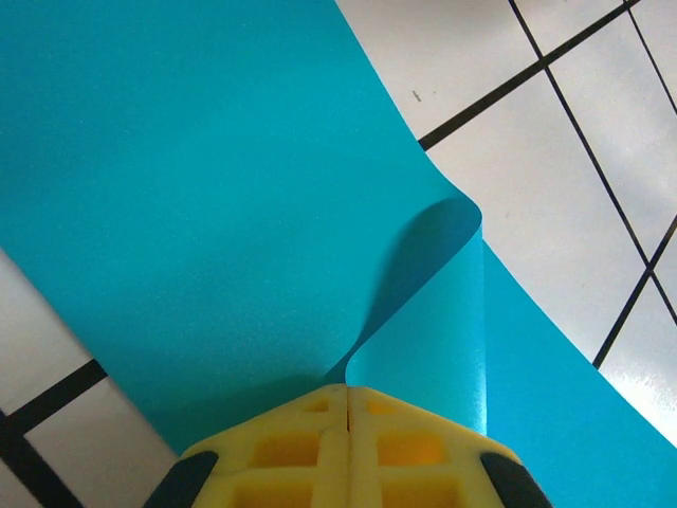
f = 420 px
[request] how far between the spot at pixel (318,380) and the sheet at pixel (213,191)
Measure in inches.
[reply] Approx. 1.9 inches
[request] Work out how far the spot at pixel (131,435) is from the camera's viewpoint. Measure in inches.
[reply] Approx. 3.0 inches
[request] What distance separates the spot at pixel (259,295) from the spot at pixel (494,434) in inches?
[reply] Approx. 3.1 inches
